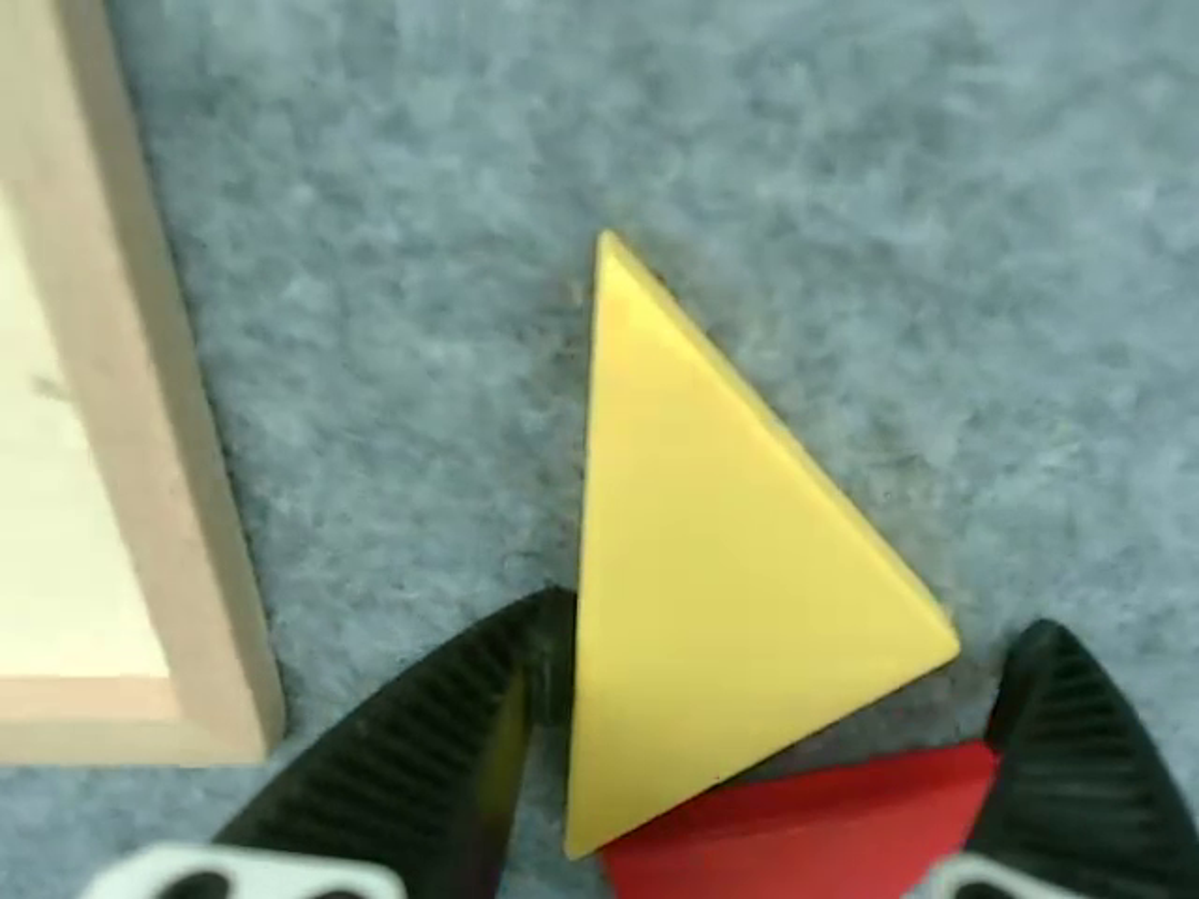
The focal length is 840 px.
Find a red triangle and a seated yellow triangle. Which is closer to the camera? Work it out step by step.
Red triangle: pixel (855, 832), depth ≈ 12.4 cm
Seated yellow triangle: pixel (752, 613), depth ≈ 9.9 cm
Depths: 9.9 < 12.4
Closer: seated yellow triangle
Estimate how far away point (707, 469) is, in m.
0.09
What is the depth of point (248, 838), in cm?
7.7
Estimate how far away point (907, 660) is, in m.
0.10
